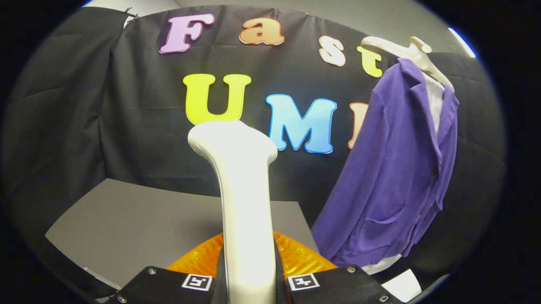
> What's the z-distance of the white steamer handle @ (246, 216) from the camera?
10.7 cm.
> Need depth of the surface at (173, 157) from the camera.
72.0 cm.
> Check whether the distance from the camera to the surface at (293, 210) exceeds 57 cm.
No.
> how far away is the surface at (178, 199) from the camera in this shot
33.2 cm.
> Give the depth of the surface at (369, 212) relative to the camera.
30.0 cm.
> Is the surface at (263, 223) located more distant from the camera compared to the surface at (160, 204)?
No.
> What's the as-the-crow-flies distance from the white steamer handle @ (246, 216) to the surface at (178, 199)?
30.2 cm.
> what depth is the surface at (142, 165) at
68.8 cm.
